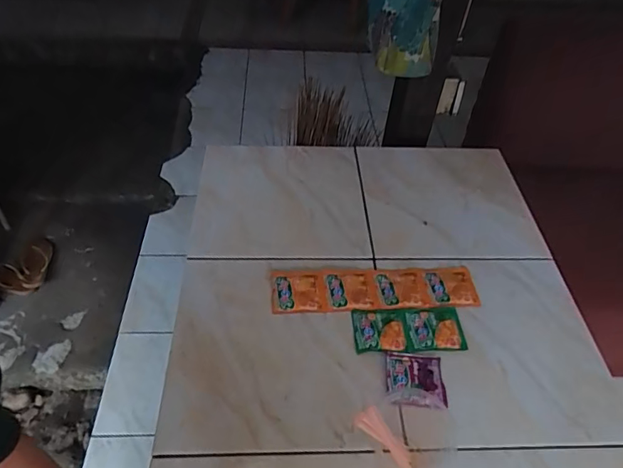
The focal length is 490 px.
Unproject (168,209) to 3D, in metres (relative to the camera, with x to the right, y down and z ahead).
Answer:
(-0.479, -0.083, 1.626)

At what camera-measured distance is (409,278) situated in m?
0.748

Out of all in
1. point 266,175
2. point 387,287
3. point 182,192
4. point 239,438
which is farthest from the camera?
point 182,192

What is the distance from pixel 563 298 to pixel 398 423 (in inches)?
13.44

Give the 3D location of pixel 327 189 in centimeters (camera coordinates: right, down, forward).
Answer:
(2.8, -7.9, 86.7)

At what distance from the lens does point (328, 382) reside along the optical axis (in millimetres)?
631

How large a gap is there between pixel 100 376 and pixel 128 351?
0.602 feet

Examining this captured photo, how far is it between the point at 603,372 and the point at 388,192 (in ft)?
1.389

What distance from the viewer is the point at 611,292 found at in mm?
1229

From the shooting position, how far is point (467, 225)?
82.2cm

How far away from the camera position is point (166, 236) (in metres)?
1.555

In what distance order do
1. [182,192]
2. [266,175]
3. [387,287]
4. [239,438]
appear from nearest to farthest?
[239,438] → [387,287] → [266,175] → [182,192]

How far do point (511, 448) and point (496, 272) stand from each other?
0.899 ft

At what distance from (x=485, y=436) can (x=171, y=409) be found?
1.262ft

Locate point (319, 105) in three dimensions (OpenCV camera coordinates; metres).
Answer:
(0.016, -0.244, 0.927)

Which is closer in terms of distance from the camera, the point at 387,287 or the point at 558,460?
the point at 558,460

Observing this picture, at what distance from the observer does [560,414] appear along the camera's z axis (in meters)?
0.623

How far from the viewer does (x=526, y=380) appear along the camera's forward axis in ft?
2.141

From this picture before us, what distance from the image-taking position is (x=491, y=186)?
0.903 m

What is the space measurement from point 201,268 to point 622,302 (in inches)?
41.36

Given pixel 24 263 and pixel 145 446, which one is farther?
pixel 24 263

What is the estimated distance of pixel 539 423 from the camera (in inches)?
24.13

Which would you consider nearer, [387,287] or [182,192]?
[387,287]
